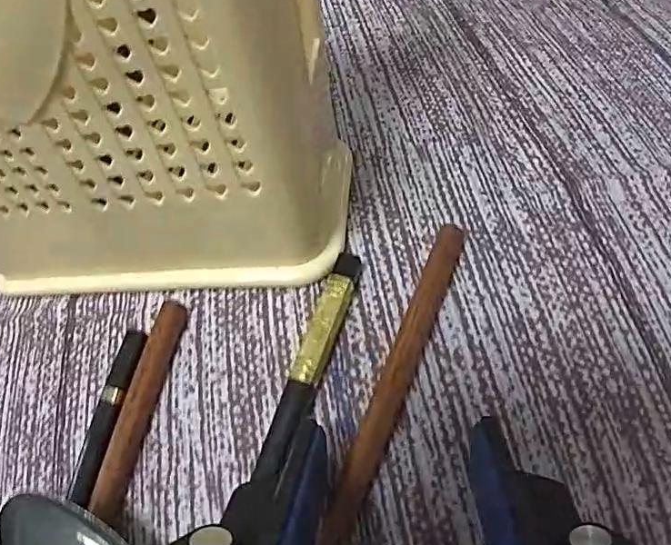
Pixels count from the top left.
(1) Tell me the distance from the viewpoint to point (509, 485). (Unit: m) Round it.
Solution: From the lens, point (509, 485) is about 0.09 m away.
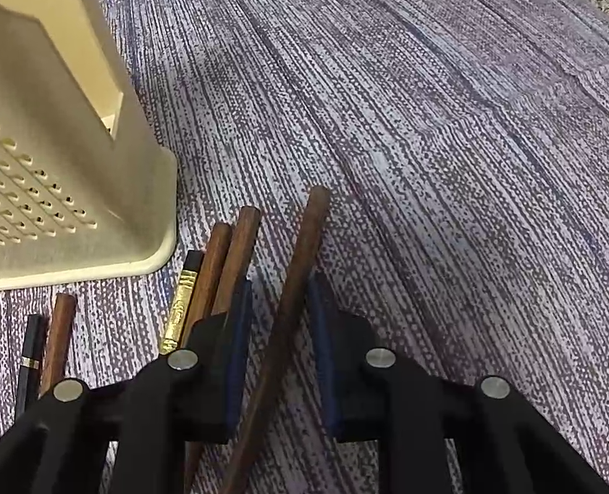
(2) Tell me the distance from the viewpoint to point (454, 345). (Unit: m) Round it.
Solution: From the lens, point (454, 345) is about 0.12 m away.
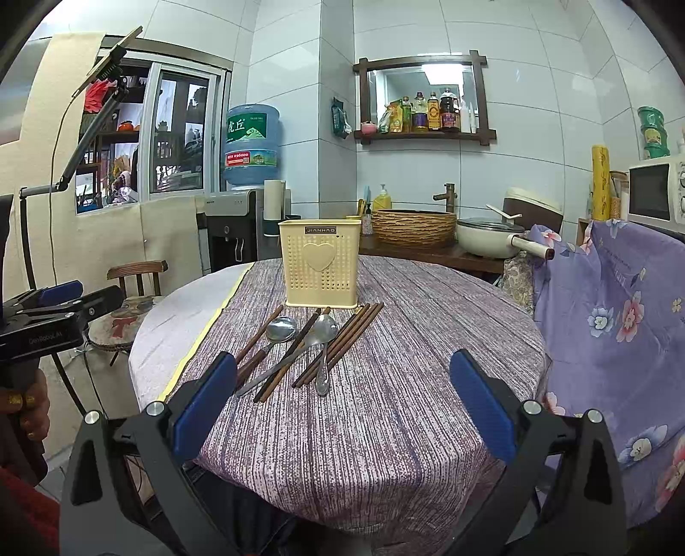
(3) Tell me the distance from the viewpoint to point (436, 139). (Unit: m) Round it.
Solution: From the lens, point (436, 139) is about 1.18 m away.
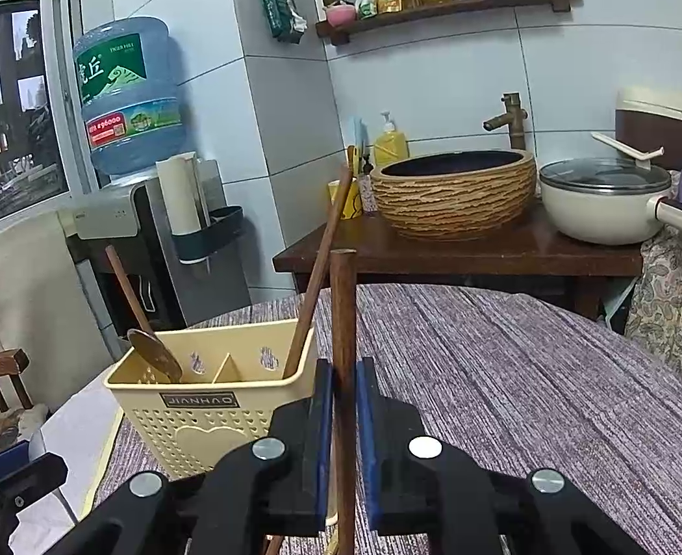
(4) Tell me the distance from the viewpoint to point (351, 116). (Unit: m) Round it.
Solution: From the lens, point (351, 116) is about 1.16 m away.
